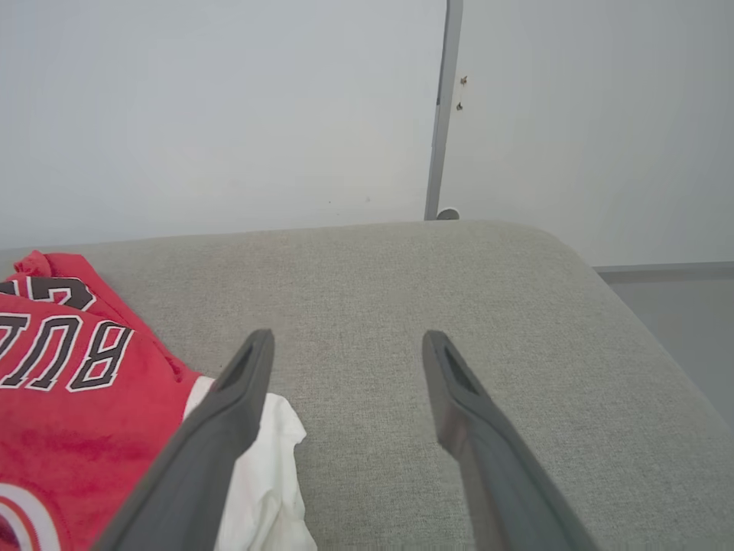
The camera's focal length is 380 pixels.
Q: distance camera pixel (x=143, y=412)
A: 23.0cm
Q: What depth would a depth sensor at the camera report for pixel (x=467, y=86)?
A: 58.7cm
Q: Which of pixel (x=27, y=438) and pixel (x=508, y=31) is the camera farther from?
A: pixel (x=508, y=31)
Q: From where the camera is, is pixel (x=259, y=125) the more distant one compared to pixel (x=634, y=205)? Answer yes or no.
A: no
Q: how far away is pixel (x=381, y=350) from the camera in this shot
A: 31.2cm
